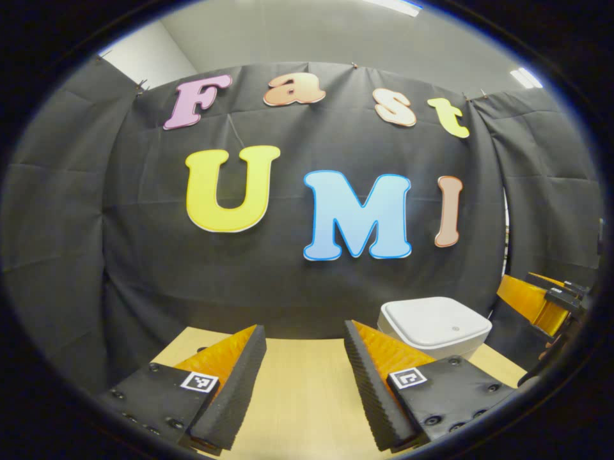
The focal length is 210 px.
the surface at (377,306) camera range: 66.9cm
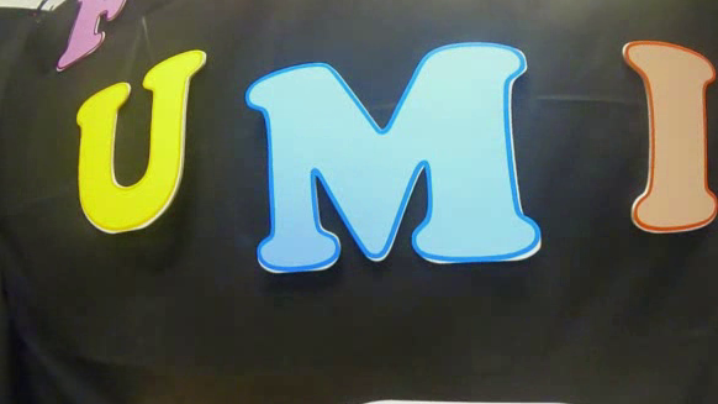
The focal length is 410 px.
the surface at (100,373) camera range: 61.2cm
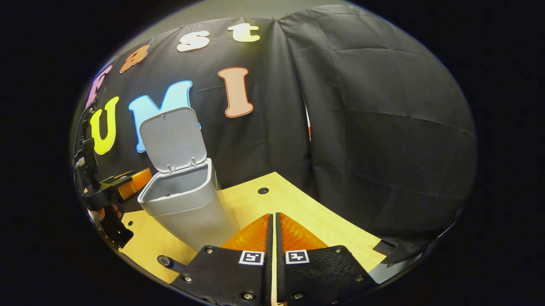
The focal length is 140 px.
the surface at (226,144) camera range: 63.7cm
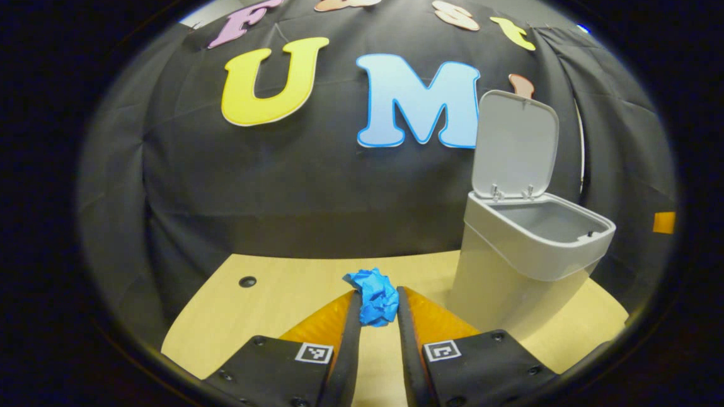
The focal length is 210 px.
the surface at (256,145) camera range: 48.5cm
